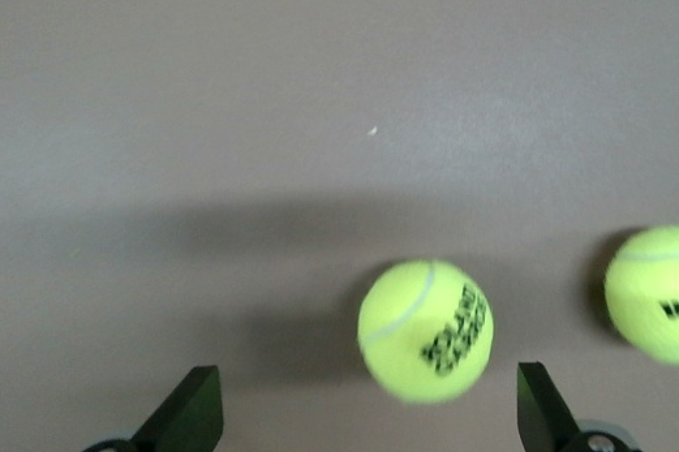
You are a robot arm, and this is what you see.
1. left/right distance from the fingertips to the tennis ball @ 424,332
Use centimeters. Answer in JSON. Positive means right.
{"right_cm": 2.1}
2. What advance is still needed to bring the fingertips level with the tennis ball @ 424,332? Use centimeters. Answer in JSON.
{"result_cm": 6.2}
